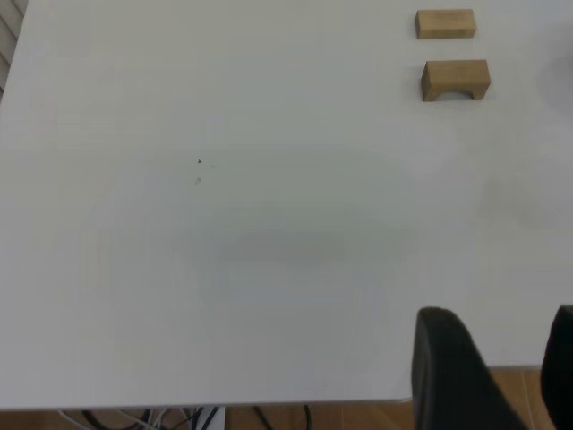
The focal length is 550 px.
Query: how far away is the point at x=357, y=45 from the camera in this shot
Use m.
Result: 0.617 m
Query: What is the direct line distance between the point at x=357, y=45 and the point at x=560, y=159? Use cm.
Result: 24.5 cm
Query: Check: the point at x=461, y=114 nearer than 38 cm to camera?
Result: no
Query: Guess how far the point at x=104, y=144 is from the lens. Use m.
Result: 0.568 m
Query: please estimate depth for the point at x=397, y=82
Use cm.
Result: 59.2 cm
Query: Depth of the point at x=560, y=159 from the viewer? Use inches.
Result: 21.5 in
